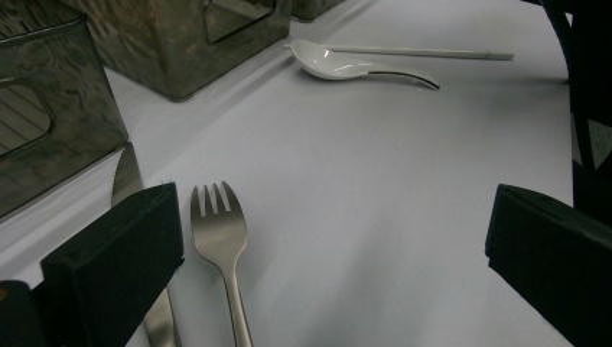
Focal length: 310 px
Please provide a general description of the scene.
Several eating utensils, including a knife, a fork and a spoon, lie on a pale surface. Translucent containers stand along the left and upper left, and two dark gripper jaws extend into view from either side.
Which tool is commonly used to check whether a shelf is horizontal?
A spirit level is commonly used to check whether a shelf is horizontal.
Does the gap between the lens and the fork seen at x=220, y=239 exceed 32 cm? Format: JSON
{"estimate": false}
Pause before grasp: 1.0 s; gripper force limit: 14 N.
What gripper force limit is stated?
The stated gripper force limit is 14 N.
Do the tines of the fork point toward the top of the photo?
Yes, they do.
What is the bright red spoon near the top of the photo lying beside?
The spoon is white rather than red, and it lies beside a thin, pale stick resembling a chopstick.
